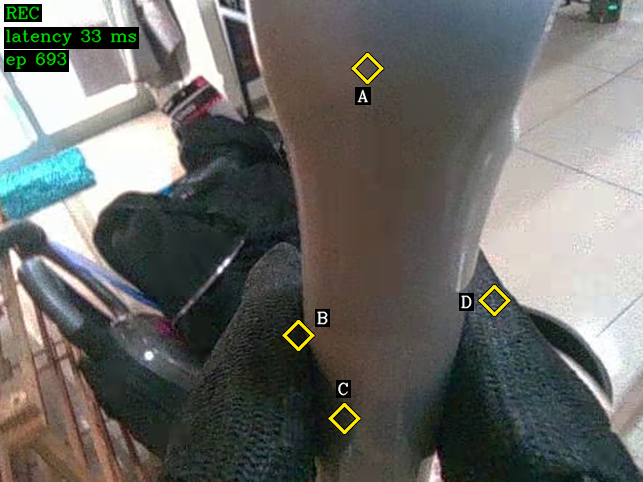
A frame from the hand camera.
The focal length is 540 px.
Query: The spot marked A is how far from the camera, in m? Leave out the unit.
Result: 0.061
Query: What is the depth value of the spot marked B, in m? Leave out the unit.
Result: 0.069
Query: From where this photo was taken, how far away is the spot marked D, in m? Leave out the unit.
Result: 0.073
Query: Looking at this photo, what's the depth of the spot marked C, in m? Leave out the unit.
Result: 0.068
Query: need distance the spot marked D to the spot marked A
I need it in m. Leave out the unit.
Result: 0.035
